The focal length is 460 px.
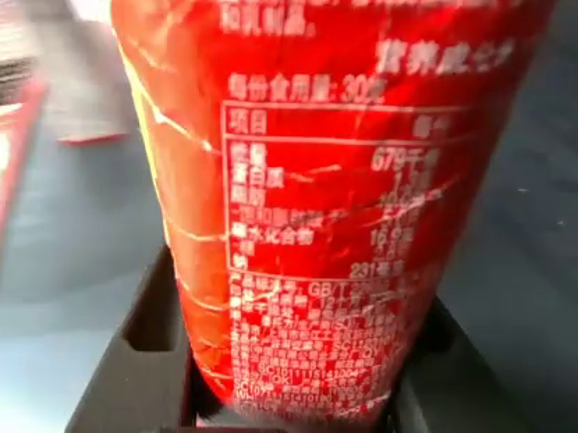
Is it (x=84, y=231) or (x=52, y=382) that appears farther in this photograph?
(x=84, y=231)

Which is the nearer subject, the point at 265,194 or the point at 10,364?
the point at 265,194

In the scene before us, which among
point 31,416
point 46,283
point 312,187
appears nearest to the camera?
point 312,187

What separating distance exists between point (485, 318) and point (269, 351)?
0.626ft

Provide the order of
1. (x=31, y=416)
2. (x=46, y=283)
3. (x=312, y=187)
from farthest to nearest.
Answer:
(x=46, y=283), (x=31, y=416), (x=312, y=187)

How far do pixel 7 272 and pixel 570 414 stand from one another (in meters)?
0.287

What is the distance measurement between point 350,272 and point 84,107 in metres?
0.304

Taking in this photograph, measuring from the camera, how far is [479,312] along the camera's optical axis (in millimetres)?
231

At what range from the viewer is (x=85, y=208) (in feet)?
0.950

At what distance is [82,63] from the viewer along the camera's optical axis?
28.8 centimetres

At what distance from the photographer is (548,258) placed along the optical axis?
0.744ft

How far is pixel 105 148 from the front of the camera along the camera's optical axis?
1.111ft

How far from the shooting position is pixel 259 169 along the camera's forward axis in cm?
4.9

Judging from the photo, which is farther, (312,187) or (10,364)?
(10,364)

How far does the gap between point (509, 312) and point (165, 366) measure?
202mm

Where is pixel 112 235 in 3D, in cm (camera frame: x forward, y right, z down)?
(27.0, -10.9, 1.2)

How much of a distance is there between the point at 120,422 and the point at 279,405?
0.026m

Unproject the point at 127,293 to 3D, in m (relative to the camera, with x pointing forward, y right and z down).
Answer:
(0.239, -0.088, 0.042)

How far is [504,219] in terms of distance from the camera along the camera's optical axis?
252mm

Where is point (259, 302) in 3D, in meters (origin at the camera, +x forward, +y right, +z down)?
(0.061, -0.004, 0.012)

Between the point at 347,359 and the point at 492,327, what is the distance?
0.594 feet

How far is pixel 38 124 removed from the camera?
0.364m

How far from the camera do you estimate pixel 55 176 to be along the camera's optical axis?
31.4 centimetres
